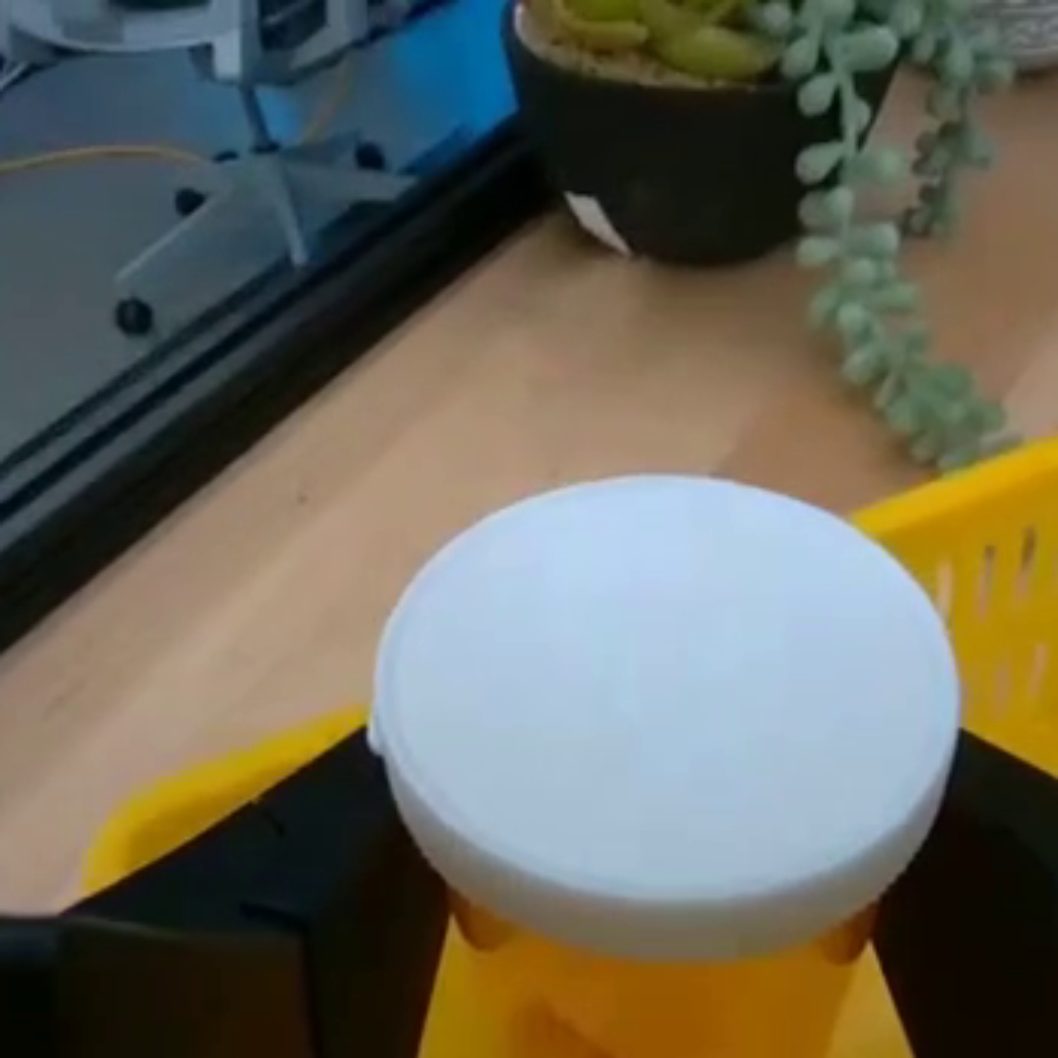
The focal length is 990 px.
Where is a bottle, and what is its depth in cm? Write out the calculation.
Location: (665, 729)
Opposite edges: (392, 783), (944, 783)
Apparent size = 944 − 392 = 552 px
Real size ≈ 3.7 cm
Depth = focal length × real size / apparent size = 990 × 3.7 / 552 = 6.6 cm
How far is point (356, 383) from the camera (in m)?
0.245
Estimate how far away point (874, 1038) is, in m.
0.134
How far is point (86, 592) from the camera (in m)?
0.204
